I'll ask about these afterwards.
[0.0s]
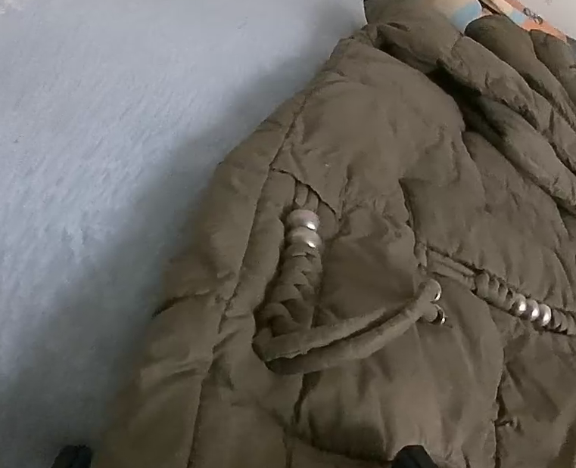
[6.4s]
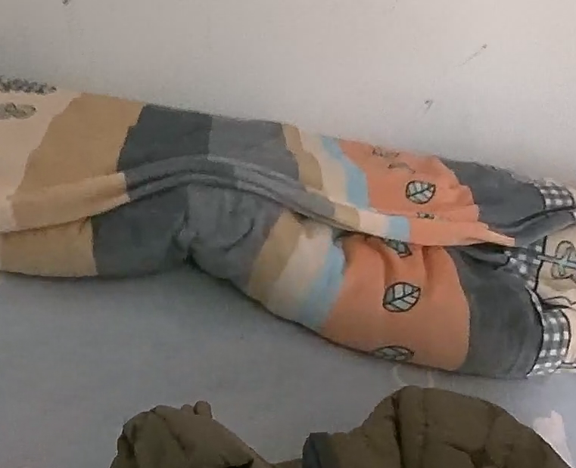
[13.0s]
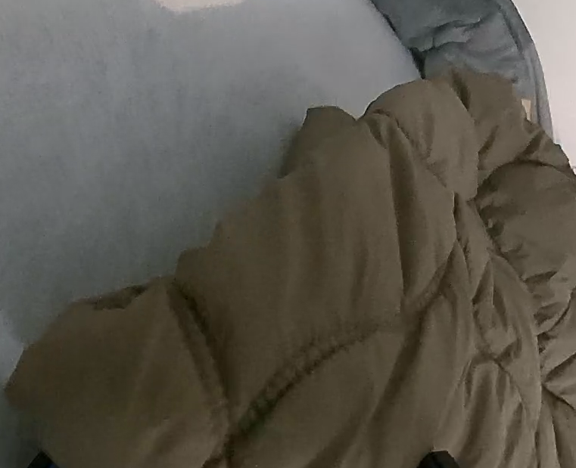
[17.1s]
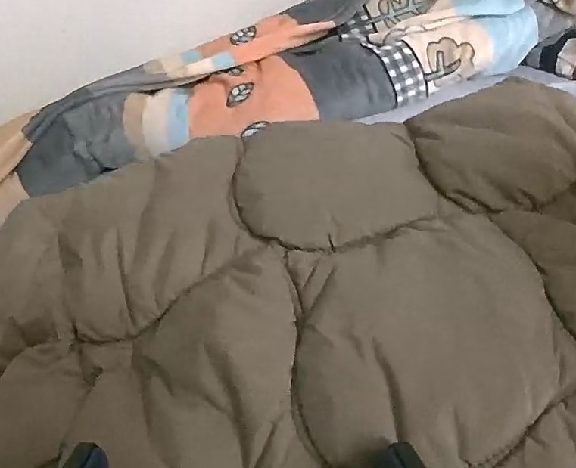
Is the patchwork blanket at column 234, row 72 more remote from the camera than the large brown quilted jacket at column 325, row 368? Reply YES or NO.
YES

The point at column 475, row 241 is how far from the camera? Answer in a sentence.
The estimated depth of the point at column 475, row 241 from the camera is 6.9 inches.

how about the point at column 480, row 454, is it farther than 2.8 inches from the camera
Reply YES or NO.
YES

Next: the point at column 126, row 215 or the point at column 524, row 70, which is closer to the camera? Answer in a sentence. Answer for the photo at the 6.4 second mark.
In the comparison between the point at column 126, row 215 and the point at column 524, row 70, the closer to the camera is the point at column 126, row 215.

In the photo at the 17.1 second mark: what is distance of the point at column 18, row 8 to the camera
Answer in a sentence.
The point at column 18, row 8 appears at a camera distance of 34.6 inches.

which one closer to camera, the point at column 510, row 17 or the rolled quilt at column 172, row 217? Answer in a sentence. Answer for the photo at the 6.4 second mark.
Out of the point at column 510, row 17 and the rolled quilt at column 172, row 217, closest to the camera is the rolled quilt at column 172, row 217.

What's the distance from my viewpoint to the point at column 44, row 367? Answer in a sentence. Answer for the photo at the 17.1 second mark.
The point at column 44, row 367 lies at roughly 7.0 inches from the camera.

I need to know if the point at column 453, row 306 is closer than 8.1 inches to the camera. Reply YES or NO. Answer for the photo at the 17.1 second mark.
YES

